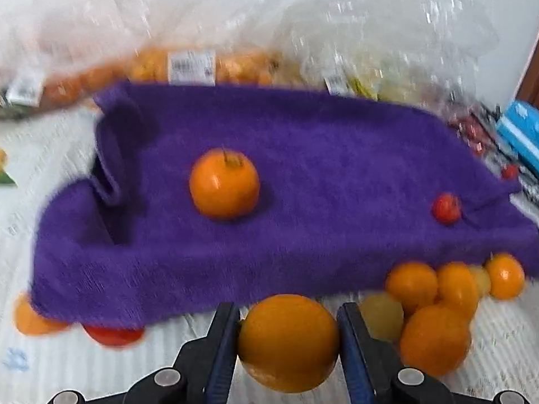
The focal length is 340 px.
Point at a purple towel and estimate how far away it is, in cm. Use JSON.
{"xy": [353, 176], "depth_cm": 29.0}
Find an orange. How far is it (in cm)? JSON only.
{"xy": [288, 345], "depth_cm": 9.6}
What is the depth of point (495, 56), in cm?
52.1
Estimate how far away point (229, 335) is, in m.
0.10
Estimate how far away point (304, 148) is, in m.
0.30
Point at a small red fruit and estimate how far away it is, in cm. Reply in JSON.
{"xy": [447, 208], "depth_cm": 25.6}
